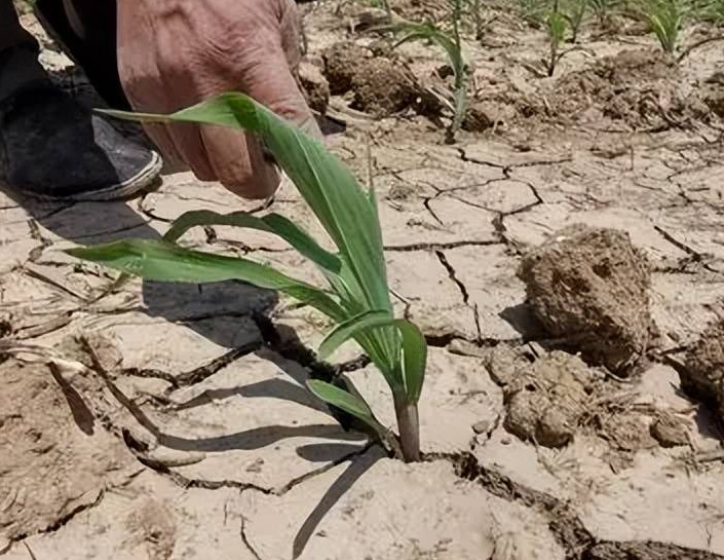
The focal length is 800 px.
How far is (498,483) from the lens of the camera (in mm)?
879

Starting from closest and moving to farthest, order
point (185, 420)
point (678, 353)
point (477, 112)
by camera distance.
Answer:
1. point (185, 420)
2. point (678, 353)
3. point (477, 112)

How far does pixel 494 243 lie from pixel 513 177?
1.18ft

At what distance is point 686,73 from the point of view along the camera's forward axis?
2.42m

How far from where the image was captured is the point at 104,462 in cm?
85

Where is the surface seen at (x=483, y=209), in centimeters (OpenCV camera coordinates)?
(24, -14, 157)

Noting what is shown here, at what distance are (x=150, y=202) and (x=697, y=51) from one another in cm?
201

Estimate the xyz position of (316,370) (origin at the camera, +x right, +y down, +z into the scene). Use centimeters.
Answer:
(-6, 12, 104)

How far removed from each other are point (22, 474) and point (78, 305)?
14.9 inches

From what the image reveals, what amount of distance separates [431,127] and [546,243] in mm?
810

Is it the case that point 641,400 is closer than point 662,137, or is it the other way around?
point 641,400

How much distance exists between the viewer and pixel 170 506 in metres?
0.82

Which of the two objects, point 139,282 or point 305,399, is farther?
point 139,282

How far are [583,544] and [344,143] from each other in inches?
48.4

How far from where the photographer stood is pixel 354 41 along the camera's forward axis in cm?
268

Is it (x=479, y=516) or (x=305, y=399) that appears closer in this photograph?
(x=479, y=516)

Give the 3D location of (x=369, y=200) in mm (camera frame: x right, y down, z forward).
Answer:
(8, -83, 855)

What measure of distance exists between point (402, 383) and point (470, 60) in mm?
1845

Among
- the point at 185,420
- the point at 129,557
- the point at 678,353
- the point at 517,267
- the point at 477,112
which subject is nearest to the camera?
the point at 129,557

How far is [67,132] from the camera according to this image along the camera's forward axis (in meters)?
1.51

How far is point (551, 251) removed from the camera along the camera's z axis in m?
1.12

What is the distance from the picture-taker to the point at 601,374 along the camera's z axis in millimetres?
1069

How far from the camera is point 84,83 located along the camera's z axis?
209 centimetres
